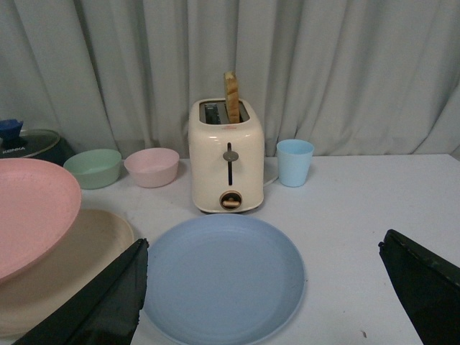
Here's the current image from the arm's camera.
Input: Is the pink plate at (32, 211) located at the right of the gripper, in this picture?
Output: no
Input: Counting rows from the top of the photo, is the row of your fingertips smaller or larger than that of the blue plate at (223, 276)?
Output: smaller
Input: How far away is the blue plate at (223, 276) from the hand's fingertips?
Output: 12.8 in
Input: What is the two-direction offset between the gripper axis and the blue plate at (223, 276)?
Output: left by 0.7 in; down by 10.0 in
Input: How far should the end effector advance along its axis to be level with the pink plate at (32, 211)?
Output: 9.6 in
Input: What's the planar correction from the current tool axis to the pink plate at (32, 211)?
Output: left by 11.3 in; down by 6.8 in
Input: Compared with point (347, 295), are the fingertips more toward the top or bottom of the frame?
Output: top
